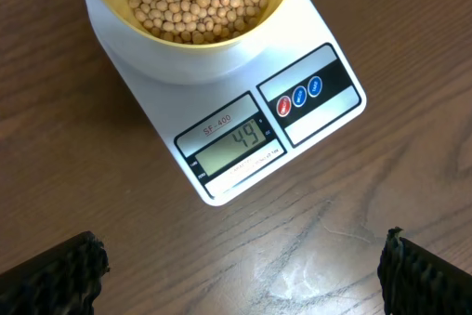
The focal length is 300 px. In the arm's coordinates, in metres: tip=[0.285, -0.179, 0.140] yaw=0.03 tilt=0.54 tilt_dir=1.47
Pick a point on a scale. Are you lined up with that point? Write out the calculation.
Scale: pixel (237, 124)
Where the gripper would land: (229, 203)
Gap right in the image ≈ 0.005 m
Gap up in the image ≈ 0.061 m
Image right, in the arm's axes = (cos(yaw), sin(yaw)) = (cos(0.03), sin(0.03)) = (1.000, 0.030)
Image up, in the arm's axes = (-sin(yaw), cos(yaw)) = (-0.030, 1.000)
Move = gap right · image right + gap up · image up = 0.005 · (1.000, 0.030) + 0.061 · (-0.030, 1.000) = (0.003, 0.061) m
New position = tip + move = (0.285, -0.179) + (0.003, 0.061) = (0.288, -0.118) m
Distance to move = √(0.003² + 0.061²) = 0.061 m
Lined up (within 0.02 m)? 0.061 ≥ 0.02, so no
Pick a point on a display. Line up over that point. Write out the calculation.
Display: pixel (230, 147)
Where the gripper would land: (229, 203)
Gap right in the image ≈ 0.000 m
Gap up in the image ≈ 0.044 m
Image right, in the arm's axes = (cos(yaw), sin(yaw)) = (cos(0.03), sin(0.03)) = (1.000, 0.030)
Image up, in the arm's axes = (-sin(yaw), cos(yaw)) = (-0.030, 1.000)
Move = gap right · image right + gap up · image up = 0.000 · (1.000, 0.030) + 0.044 · (-0.030, 1.000) = (-0.001, 0.044) m
New position = tip + move = (0.285, -0.179) + (-0.001, 0.044) = (0.284, -0.135) m
Distance to move = √((-0.001)² + 0.044²) = 0.044 m
Lined up before moving (within 0.02 m)? 0.044 ≥ 0.02, so no
